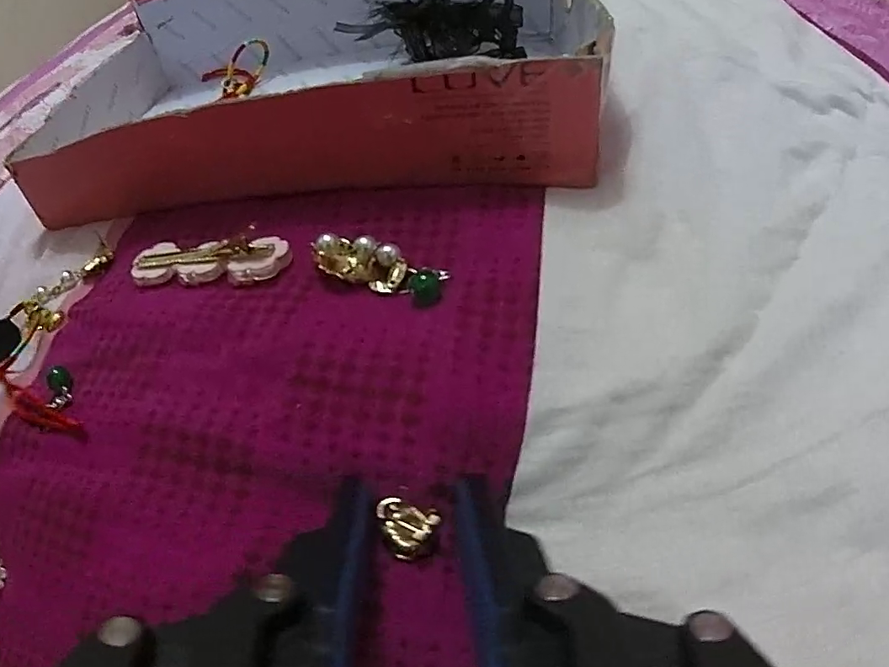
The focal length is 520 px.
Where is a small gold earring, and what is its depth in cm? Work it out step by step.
Position in the image: (407, 527)
Edges: (379, 522), (435, 538)
Size in the image = √((435 - 379)² + (538 - 522)²) = 58 px
Real size ≈ 1.2 cm
Distance from the camera = focal length × real size / size in the image = 520 × 1.2 / 58 = 10.8 cm
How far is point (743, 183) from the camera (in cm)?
15.2
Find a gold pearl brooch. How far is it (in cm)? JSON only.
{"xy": [359, 262], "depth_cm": 15.2}
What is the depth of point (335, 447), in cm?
12.0
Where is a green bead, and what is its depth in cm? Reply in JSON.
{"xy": [426, 287], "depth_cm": 14.4}
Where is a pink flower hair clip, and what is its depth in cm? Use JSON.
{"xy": [211, 262], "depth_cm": 16.1}
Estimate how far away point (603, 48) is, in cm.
13.5
